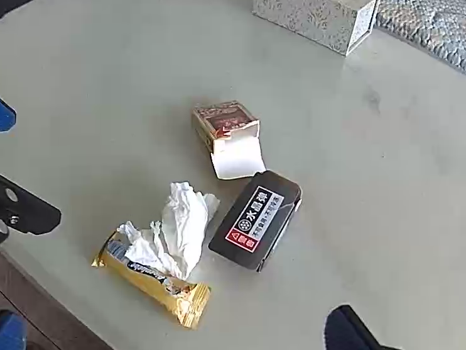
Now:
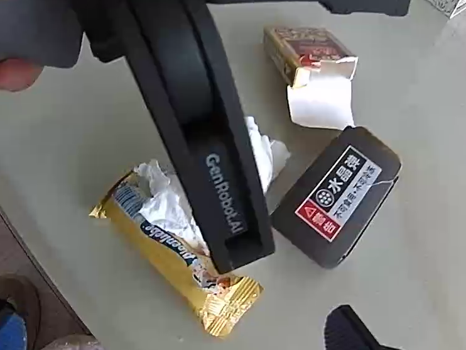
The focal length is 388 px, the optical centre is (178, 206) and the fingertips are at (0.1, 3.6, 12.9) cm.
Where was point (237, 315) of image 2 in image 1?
[200, 310]
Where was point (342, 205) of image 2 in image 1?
[257, 227]
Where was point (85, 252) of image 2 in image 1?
[93, 290]
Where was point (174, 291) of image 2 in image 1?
[156, 302]
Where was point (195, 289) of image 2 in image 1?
[168, 298]
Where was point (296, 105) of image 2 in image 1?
[219, 165]
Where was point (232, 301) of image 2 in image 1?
[193, 300]
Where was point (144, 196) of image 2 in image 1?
[126, 246]
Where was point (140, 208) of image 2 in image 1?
[125, 253]
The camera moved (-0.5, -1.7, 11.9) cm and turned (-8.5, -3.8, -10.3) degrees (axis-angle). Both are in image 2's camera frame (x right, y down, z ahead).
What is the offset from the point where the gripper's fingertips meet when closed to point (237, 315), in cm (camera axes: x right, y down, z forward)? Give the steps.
Same point in image 1: (200, 310)
Lens distortion: small
Corrected for the turn = (200, 310) rotated by (8.5, 3.8, 10.3) degrees = (211, 255)
Disparity in y = 255 - 315 = -60 px
Pixels from centre = 255 - 206 = 49 px
Depth = (focal length · move down - pixels from centre · move ahead) / disparity = (388 · (-1.7) - 49 · 11.9) / (-60) = (-659.6 - 583.1) / (-60) = -1242.7 / (-60) = 20.7 cm
Right of the camera ≈ 3.3 cm
Down from the camera ≈ 6.1 cm
From the fingertips = (right, down, depth) - fingertips = (3.3, 6.1, 20.7) - (0.1, 3.6, 12.9) = (3.2, 2.5, 7.8) cm
Would closing now pinch that exact spot? no
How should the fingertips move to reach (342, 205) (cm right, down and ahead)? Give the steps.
Same point in image 1: (257, 227)
Lens distortion: too large to triangulate
Depth by eye ≈ 21.9 cm
Right of the camera ≈ 9.9 cm
Down from the camera ≈ 0.0 cm
From the fingertips = (right, down, depth) - fingertips = (9.9, 0.0, 21.9) - (0.1, 3.6, 12.9) = (9.8, -3.6, 9.0) cm
Would closing now pinch that exact spot? no
